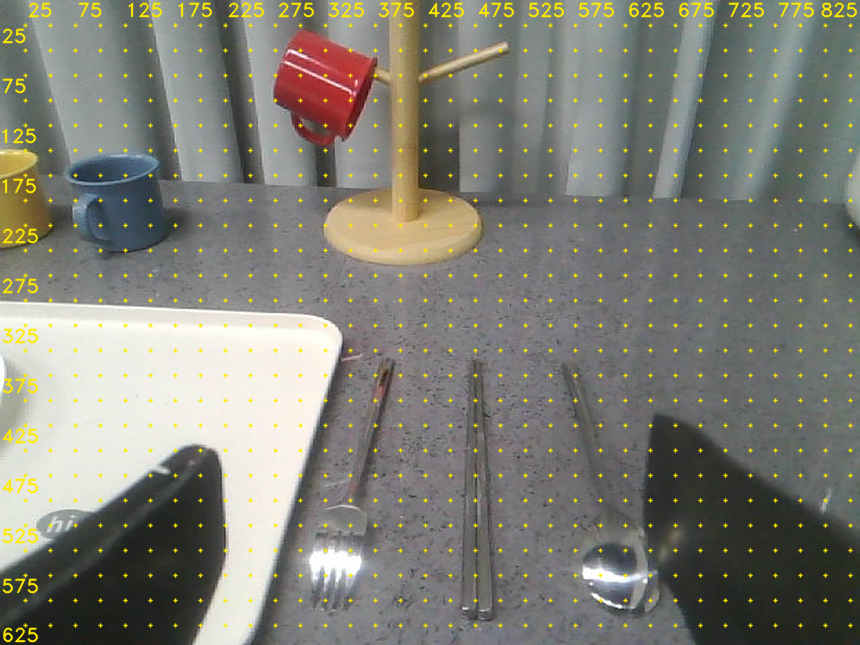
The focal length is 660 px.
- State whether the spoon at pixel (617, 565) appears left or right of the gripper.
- I'd say right.
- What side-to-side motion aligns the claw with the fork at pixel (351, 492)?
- Looks like 4.4 cm left.
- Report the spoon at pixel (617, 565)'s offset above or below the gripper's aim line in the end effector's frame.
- Offset is 15.8 cm down.
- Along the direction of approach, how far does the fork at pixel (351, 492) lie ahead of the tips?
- It's 19.8 cm.
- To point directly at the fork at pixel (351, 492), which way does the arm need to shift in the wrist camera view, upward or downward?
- Shift down.
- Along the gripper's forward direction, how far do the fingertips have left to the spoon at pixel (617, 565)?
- Looks like 16.0 cm.
